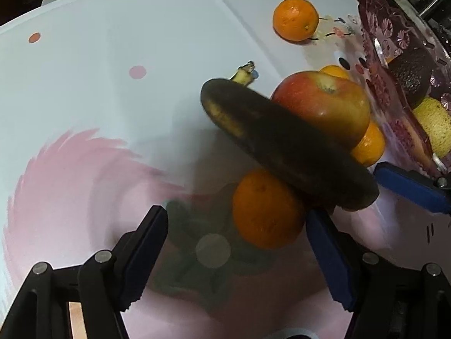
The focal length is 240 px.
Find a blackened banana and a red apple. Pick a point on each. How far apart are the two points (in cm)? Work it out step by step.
Blackened banana: pixel (285, 150), depth ≈ 10.1 cm
Red apple: pixel (324, 105), depth ≈ 12.5 cm
Offset in the image plane ≈ 3.8 cm
Depth offset = 12.5 - 10.1 = 2.4 cm
Straight-line distance = √(offset in the image plane² + depth offset²) = √(3.8² + 2.4²) = 4.5 cm
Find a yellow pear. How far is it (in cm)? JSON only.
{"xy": [433, 127], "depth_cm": 18.5}
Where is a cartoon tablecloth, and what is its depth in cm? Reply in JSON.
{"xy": [101, 72], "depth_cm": 14.5}
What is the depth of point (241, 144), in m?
0.111
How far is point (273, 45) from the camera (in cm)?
20.8
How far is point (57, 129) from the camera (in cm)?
12.2
